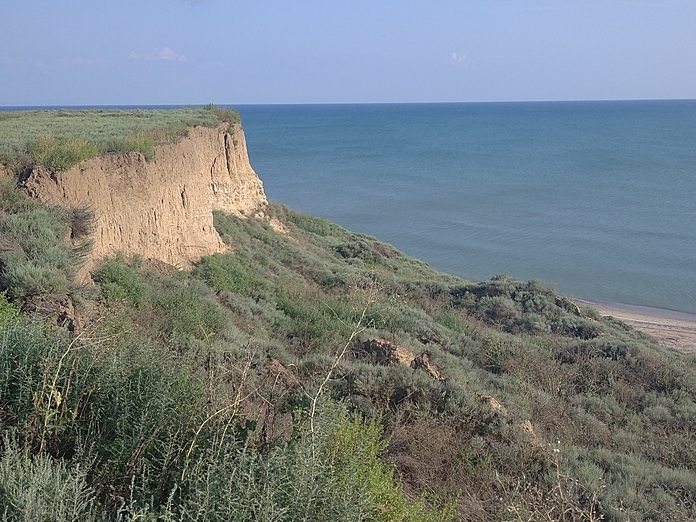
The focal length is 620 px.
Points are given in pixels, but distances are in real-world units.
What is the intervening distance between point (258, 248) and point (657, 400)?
40.1ft

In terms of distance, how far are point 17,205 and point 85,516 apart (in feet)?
27.5

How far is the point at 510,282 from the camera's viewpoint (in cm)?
2103

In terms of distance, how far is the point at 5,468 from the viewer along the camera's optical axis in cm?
358

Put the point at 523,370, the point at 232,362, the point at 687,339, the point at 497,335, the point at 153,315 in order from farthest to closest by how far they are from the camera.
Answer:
the point at 687,339 → the point at 497,335 → the point at 523,370 → the point at 153,315 → the point at 232,362

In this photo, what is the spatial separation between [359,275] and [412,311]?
4179 mm

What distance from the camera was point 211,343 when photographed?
28.9 ft

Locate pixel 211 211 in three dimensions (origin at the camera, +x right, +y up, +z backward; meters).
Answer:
(-3.82, 1.41, -17.67)

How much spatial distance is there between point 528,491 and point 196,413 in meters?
4.45

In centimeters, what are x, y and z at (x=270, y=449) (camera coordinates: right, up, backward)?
(-52, -127, -429)

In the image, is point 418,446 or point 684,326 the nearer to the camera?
point 418,446

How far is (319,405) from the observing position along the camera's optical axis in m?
4.66

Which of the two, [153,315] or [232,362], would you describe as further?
[153,315]

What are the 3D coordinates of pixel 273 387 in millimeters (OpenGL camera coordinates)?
(-677, -1161, -5802)

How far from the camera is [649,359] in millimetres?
13786

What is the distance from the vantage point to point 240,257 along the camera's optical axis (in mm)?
17045

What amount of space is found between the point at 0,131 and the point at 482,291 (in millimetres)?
14392

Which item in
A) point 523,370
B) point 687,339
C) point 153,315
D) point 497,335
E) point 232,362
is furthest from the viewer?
point 687,339

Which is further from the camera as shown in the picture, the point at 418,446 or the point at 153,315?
the point at 153,315

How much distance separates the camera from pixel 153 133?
645 inches

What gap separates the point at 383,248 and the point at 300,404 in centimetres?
2250

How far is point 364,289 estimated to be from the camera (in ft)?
59.3

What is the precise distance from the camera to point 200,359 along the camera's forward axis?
7413mm
